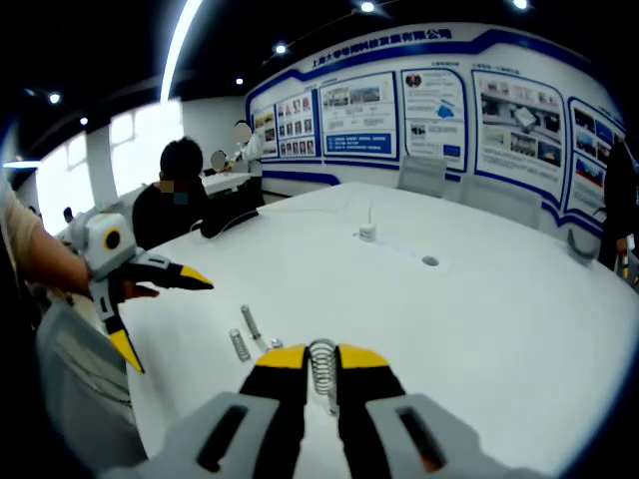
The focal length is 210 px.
Pixel <196, 135> is how far from pixel <303, 251> (inches)? Round it.
roughly 181 inches
Please tell me the depth of pixel <235, 311> as seen from the camera. Measure in inches. Round it.
roughly 13 inches
Tell me the distance between the camera and pixel <303, 251>. Measure in inches. Round it.
roughly 19 inches
What's the camera's distance to pixel <376, 287> (inches)? Round it.
roughly 14 inches
Do you think pixel <318, 147> or pixel <483, 192> is closer to the camera?
pixel <483, 192>
From where the camera is, is pixel <196, 135> the more distant one compared to pixel <404, 97>? Return a boolean.
true
How far do you reckon pixel <376, 287> is from pixel <404, 97> (inches)? Round it.
roughly 87 inches
